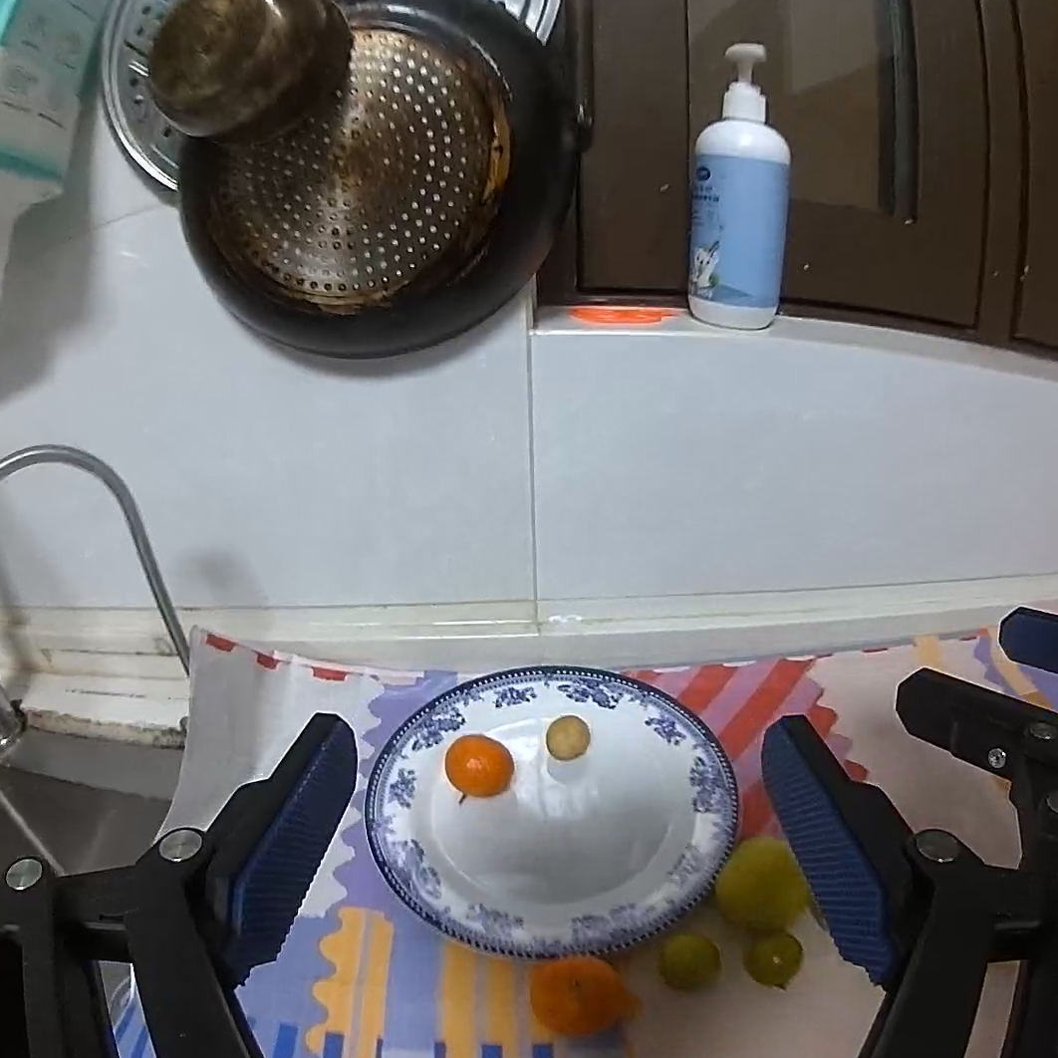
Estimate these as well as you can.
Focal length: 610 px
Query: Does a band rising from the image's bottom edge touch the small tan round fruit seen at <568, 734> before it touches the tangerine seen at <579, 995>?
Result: no
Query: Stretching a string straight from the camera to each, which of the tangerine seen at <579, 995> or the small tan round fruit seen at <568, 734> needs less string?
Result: the tangerine
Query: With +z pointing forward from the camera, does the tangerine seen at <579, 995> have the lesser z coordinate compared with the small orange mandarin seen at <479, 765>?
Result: yes
